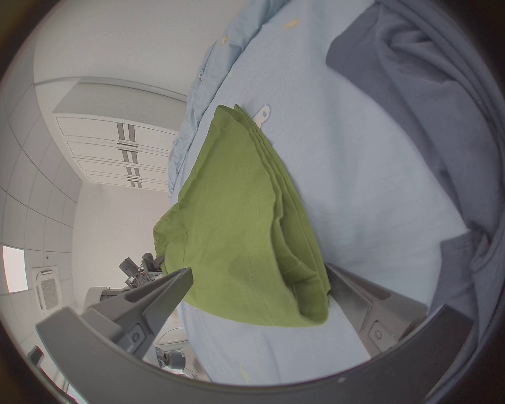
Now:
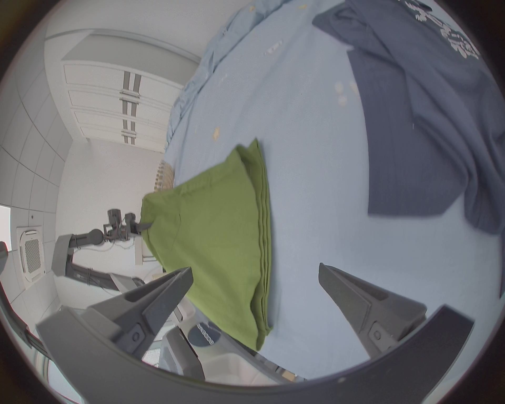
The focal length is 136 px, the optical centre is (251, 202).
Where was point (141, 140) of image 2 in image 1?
[147, 183]
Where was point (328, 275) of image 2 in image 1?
on the gripper
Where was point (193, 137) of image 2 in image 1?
hidden
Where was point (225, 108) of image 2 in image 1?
hidden
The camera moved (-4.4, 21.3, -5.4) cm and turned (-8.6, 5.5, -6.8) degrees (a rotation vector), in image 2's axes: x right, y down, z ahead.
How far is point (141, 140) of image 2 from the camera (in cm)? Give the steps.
Match in image 1: (147, 183)
Lens distortion: too large to triangulate
Depth ≈ 171.3 cm
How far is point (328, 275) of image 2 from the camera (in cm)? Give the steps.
Match in image 1: it moves with the camera, so can't triangulate
Depth ≈ 7.4 cm
